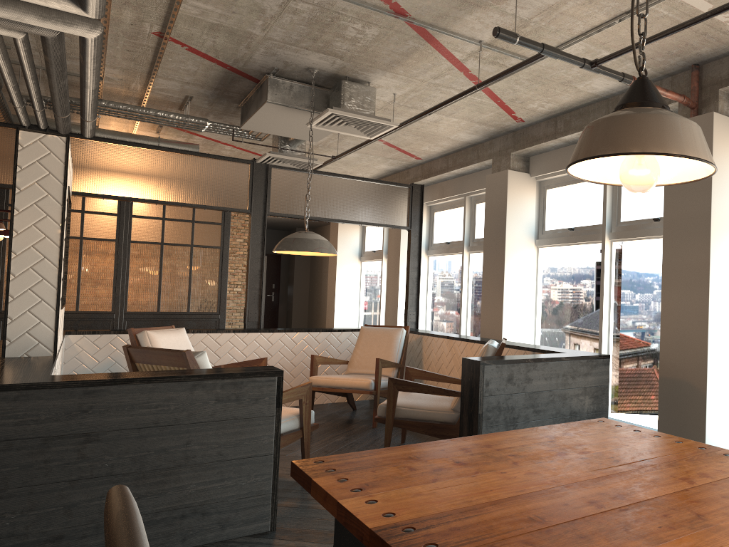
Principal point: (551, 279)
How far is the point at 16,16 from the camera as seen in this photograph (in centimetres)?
327

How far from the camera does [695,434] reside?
14.4 ft

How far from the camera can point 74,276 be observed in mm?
6657

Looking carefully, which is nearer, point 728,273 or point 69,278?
point 728,273

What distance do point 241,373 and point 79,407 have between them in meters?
0.64

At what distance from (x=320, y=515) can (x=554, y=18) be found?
11.0 ft

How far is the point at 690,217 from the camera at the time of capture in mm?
4531

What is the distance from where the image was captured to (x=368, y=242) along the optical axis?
11164 mm

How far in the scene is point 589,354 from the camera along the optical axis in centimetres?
454

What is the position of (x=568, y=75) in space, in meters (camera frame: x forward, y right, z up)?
(4.93, 0.13, 1.69)

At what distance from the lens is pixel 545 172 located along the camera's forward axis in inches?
260

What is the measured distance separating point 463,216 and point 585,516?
7.42 m

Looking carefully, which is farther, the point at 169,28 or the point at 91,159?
the point at 91,159

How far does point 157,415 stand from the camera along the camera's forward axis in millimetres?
2755

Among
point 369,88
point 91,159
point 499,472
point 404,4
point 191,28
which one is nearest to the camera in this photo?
point 499,472

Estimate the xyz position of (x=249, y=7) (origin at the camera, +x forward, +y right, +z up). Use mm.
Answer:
(3903, -2001, 1792)

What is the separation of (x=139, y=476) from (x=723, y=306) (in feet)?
12.1

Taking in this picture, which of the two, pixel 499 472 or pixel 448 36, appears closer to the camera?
pixel 499 472

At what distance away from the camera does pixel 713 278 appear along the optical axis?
4.39m

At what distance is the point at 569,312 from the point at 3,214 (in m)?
6.11

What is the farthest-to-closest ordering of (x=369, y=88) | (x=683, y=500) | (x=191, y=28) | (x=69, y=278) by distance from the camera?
(x=69, y=278) > (x=369, y=88) > (x=191, y=28) > (x=683, y=500)

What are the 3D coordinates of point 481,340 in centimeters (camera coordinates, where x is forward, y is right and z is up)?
(559, -67, -58)

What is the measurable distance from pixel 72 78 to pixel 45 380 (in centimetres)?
420
